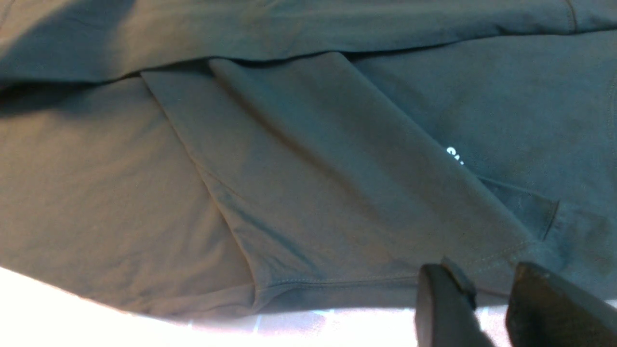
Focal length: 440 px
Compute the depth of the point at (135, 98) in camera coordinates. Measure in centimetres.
Maybe 38.5 centimetres.
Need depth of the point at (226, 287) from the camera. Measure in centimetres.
Roughly 32.0 centimetres from the viewpoint.
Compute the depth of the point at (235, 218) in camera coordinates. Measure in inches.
That's 13.1 inches.
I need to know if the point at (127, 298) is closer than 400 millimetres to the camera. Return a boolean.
true
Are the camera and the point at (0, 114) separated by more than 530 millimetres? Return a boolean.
false
